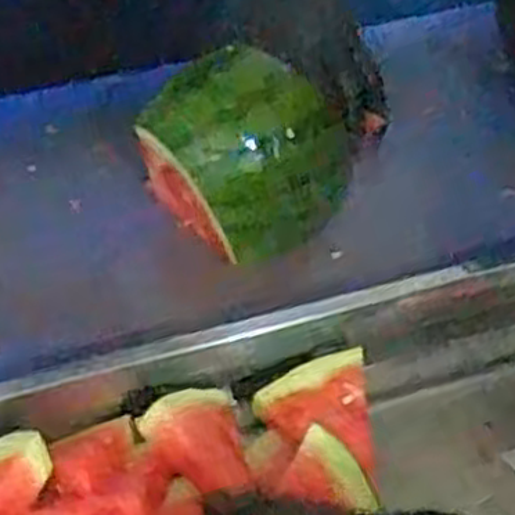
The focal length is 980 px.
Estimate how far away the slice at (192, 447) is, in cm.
55.9
